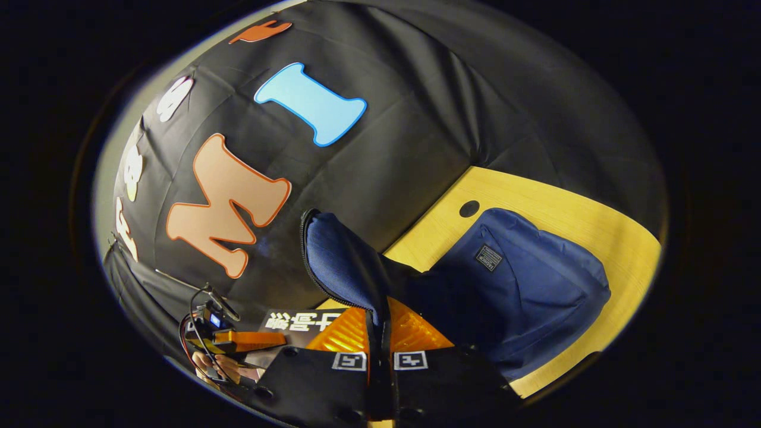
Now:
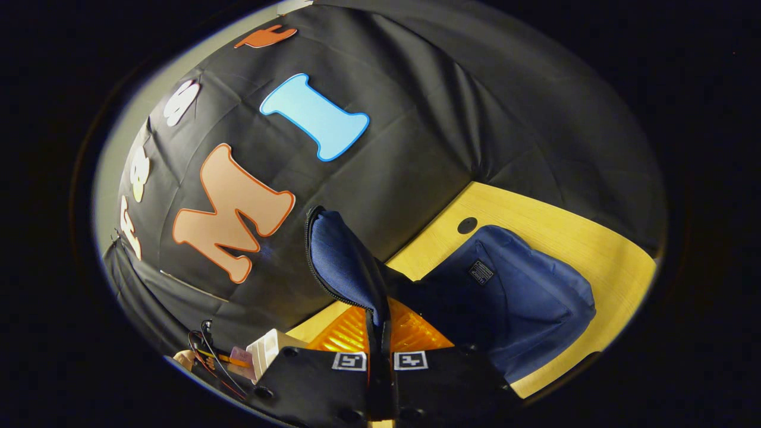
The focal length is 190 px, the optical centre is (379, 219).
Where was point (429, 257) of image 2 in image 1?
[432, 242]
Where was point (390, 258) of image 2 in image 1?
[391, 245]
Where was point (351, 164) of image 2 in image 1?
[348, 149]
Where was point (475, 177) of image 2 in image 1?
[475, 162]
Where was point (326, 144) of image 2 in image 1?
[323, 130]
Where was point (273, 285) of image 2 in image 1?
[271, 278]
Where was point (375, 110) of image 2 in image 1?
[372, 95]
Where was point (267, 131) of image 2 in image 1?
[261, 119]
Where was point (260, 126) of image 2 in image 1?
[254, 115]
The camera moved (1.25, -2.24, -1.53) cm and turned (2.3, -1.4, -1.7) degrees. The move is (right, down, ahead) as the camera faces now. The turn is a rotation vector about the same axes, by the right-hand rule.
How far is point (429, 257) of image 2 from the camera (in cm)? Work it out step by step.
In image 1: (432, 242)
Lens distortion: small
Corrected for the turn = (432, 242) rotated by (-2.3, 1.4, 1.7) degrees = (437, 252)
Shift in x = 437 - 429 = 8 px, too small to triangulate
Estimated depth: about 48.0 cm
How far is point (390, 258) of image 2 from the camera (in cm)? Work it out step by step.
In image 1: (391, 245)
Lens distortion: small
Corrected for the turn = (391, 245) rotated by (-2.3, 1.4, 1.7) degrees = (395, 253)
Shift in x = 395 - 390 = 5 px, too small to triangulate
Estimated depth: about 59.9 cm
